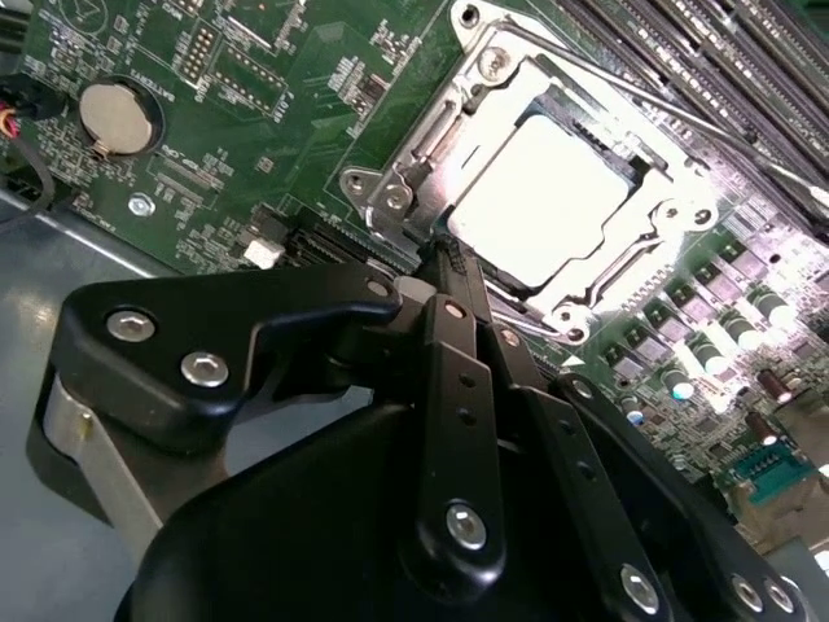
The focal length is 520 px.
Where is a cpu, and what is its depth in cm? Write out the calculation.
Location: (538, 195)
Edge pixels: (494, 265), (588, 147)
Span in the image = √((588 − 494)² + (265 − 147)²) = 151 px
Physical span ≈ 4.4 cm
Depth = focal length × physical span / span in the image = 520 × 4.4 / 151 = 15.2 cm
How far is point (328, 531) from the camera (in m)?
0.06
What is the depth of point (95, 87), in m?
0.14
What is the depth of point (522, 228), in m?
0.16
